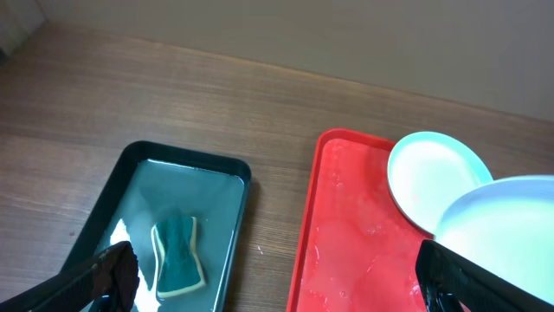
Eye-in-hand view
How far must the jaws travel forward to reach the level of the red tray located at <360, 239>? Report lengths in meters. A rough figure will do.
That'd be 0.24 m.
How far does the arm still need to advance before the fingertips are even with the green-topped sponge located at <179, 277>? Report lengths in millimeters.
161 mm more.
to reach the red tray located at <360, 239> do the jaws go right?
Yes.
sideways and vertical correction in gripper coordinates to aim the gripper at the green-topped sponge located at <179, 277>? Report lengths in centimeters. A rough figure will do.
You'd move 11 cm left and 20 cm down.
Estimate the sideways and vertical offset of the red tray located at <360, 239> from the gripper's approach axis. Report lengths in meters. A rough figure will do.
It's 0.12 m right and 0.22 m down in the gripper's frame.
